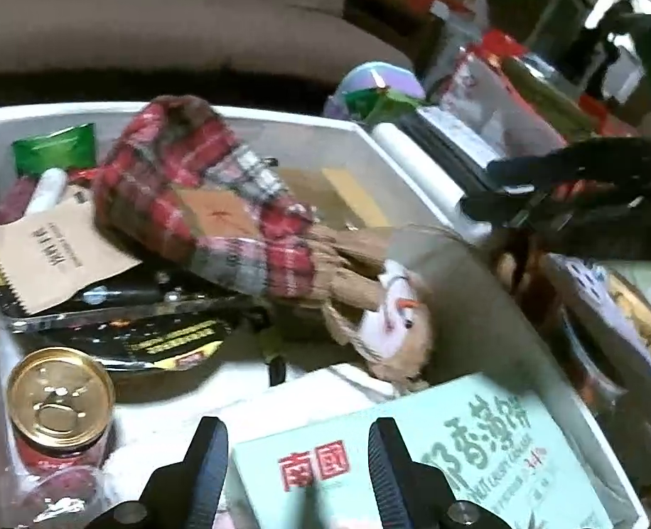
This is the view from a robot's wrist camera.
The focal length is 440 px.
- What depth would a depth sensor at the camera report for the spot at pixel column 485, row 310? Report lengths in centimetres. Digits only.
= 29.5
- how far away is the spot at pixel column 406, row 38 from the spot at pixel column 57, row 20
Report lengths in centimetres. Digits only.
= 103.9
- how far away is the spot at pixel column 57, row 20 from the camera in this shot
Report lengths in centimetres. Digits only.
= 67.3
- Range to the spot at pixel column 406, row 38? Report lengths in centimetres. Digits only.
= 129.6
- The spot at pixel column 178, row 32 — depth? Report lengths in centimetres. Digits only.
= 83.2
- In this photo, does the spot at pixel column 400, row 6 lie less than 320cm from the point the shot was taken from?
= yes
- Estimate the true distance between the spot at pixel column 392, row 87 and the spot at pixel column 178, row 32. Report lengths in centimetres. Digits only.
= 58.7
